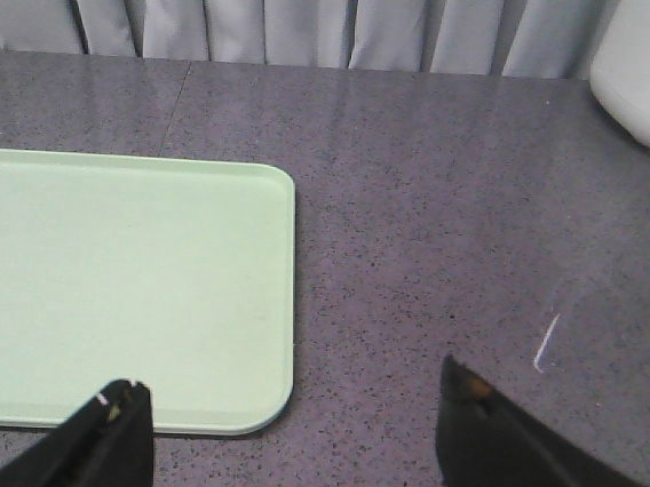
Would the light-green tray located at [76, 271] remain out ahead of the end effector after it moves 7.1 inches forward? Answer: yes
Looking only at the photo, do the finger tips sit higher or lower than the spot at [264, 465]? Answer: higher
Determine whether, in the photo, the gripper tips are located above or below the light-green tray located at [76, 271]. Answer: below
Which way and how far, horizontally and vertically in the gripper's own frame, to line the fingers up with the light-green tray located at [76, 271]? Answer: 14.8 centimetres to the left, 7.5 centimetres down
